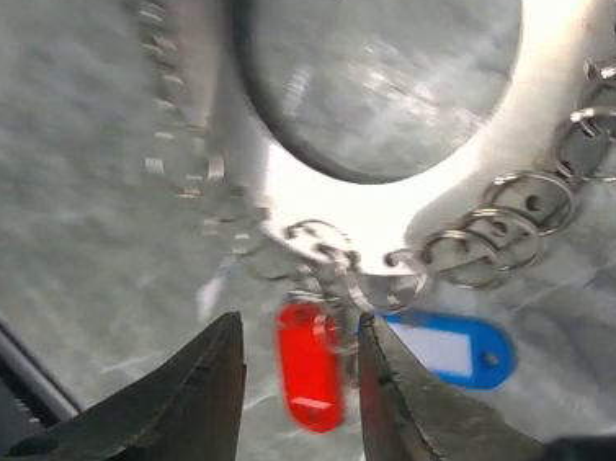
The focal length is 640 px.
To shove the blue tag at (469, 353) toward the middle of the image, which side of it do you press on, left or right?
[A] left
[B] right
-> B
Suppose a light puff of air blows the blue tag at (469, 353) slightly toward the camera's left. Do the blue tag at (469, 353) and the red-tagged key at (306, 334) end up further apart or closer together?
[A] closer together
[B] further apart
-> A
